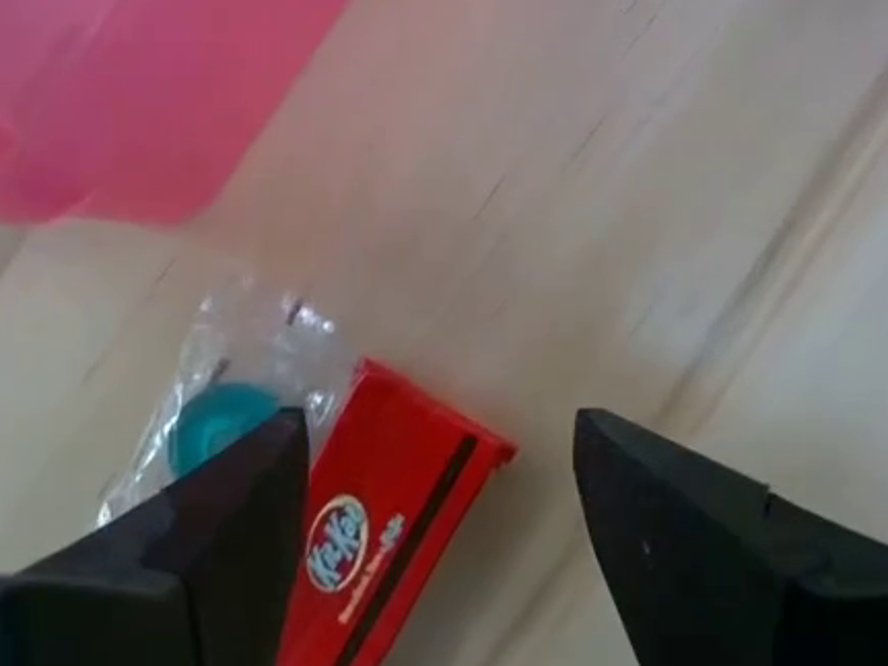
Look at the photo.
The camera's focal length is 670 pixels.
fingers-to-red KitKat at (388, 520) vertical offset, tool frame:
Down: 3 centimeters
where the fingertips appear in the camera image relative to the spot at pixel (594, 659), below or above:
Above
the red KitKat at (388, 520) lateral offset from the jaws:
Left: 1 centimeter
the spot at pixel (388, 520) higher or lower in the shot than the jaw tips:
Lower
